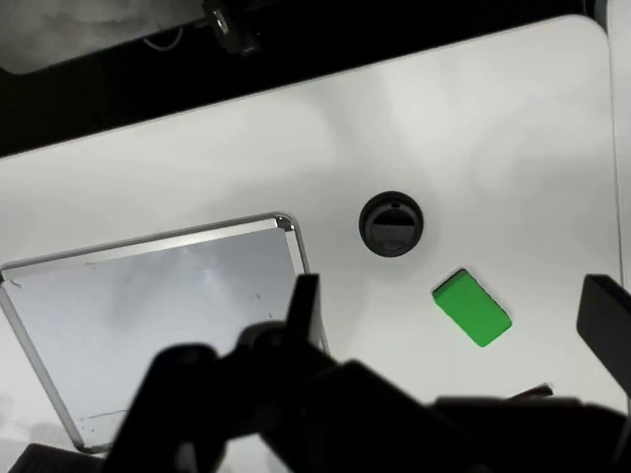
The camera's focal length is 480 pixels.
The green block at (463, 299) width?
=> about 5.5 cm
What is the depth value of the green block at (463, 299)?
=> about 61.5 cm
